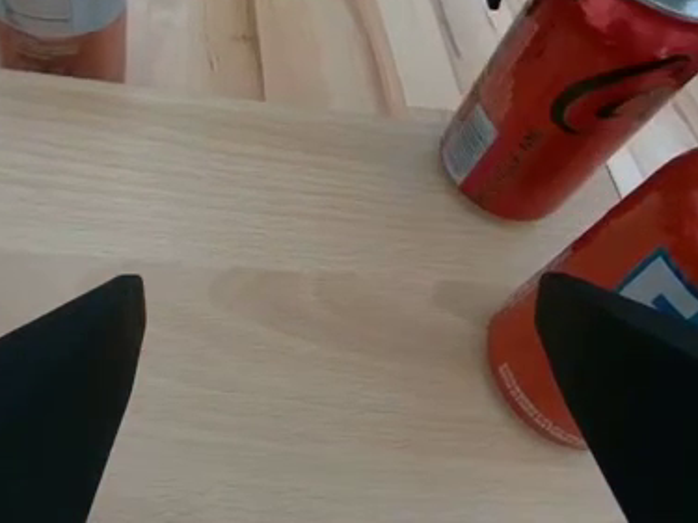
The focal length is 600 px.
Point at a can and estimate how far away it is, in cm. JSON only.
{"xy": [613, 38], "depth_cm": 21.0}
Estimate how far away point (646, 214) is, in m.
0.179
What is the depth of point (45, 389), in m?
0.072
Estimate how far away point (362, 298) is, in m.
0.258
